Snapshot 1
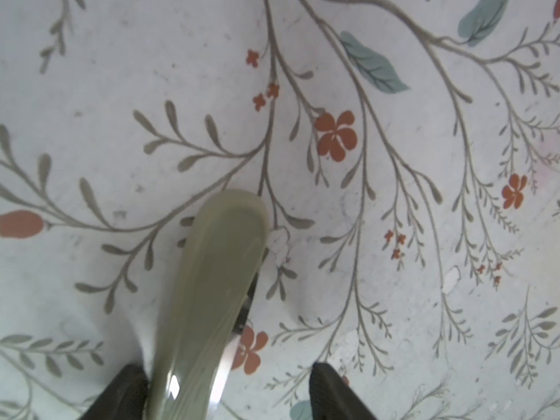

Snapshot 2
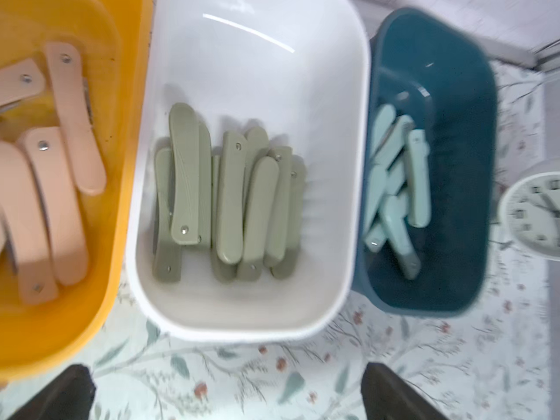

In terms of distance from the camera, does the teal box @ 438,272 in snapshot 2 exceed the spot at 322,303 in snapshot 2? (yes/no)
Yes.
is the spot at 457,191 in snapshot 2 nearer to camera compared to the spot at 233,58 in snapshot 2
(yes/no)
No.
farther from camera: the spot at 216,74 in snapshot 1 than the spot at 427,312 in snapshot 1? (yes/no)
No.
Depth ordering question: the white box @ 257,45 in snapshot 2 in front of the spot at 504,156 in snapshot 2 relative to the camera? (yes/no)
Yes.
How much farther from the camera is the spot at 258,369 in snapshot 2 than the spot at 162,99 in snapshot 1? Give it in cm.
18
